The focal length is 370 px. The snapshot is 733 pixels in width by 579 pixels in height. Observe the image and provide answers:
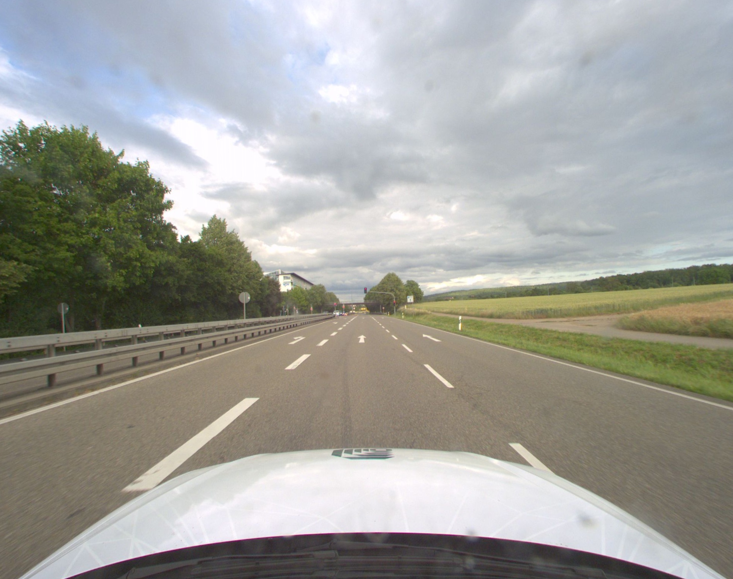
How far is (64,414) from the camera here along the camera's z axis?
5.43m

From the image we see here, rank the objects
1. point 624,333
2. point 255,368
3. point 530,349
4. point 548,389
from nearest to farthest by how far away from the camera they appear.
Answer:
point 548,389 → point 255,368 → point 530,349 → point 624,333

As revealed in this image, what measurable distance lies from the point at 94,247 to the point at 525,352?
2368 cm

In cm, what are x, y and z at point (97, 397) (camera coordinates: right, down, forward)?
(-495, 196, 655)

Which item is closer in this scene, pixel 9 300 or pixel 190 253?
pixel 9 300

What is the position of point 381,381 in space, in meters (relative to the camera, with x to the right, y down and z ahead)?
(0.31, 1.94, 7.75)

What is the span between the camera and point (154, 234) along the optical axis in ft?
89.7

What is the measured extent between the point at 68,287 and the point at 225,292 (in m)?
22.7

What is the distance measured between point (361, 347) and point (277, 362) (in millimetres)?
4600

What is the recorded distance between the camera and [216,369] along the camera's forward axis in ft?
31.1

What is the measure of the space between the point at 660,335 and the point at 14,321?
31571 millimetres

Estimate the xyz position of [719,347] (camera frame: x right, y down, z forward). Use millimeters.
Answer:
(10878, 1792, 11587)

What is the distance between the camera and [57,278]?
2074cm

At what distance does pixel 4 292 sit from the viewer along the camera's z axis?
16190 millimetres

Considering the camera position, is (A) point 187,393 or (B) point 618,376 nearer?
(A) point 187,393

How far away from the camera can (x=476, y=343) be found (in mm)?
15463

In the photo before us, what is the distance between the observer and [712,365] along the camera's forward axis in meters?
10.5

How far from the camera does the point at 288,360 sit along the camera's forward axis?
35.9ft

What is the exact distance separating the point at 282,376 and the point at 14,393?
503 cm

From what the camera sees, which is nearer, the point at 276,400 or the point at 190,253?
the point at 276,400

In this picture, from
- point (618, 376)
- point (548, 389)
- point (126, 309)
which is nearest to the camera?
point (548, 389)

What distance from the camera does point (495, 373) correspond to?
8352 millimetres

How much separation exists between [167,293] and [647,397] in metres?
32.5
